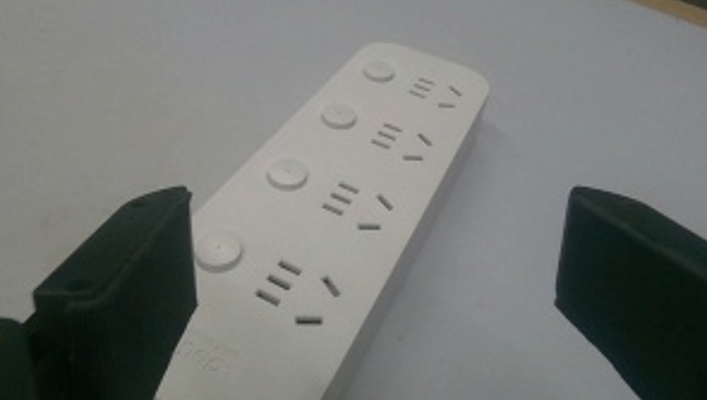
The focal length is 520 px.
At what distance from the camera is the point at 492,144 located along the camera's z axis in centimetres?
27.3

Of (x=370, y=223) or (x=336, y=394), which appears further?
(x=370, y=223)

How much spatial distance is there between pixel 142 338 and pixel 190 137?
0.187 meters

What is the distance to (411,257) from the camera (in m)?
0.195

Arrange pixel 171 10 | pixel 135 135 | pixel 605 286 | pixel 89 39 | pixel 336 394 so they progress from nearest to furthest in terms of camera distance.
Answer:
pixel 605 286
pixel 336 394
pixel 135 135
pixel 89 39
pixel 171 10

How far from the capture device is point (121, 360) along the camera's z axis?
0.064m

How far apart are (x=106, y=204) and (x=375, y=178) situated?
11.1 cm

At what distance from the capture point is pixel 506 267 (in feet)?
0.712

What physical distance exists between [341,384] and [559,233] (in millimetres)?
129

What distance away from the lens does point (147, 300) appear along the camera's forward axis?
0.073 m

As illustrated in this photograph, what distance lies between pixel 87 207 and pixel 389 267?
0.128 metres

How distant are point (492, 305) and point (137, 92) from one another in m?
0.200

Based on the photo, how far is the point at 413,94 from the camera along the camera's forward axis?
9.31 inches

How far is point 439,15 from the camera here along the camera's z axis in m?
0.369

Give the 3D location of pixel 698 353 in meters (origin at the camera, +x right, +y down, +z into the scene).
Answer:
(0.045, 0.020, 0.072)

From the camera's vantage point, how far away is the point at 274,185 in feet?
0.607

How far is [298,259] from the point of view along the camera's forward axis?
16.4 centimetres

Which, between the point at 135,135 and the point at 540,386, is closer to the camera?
the point at 540,386

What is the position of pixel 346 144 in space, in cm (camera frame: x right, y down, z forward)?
(-0.3, -2.2, 20.7)

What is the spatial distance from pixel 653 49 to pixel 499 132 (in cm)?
17.9

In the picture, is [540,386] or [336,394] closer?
[336,394]

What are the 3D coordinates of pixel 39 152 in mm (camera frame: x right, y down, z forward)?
(-141, -21, 223)

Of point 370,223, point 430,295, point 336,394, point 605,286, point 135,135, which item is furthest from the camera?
point 135,135
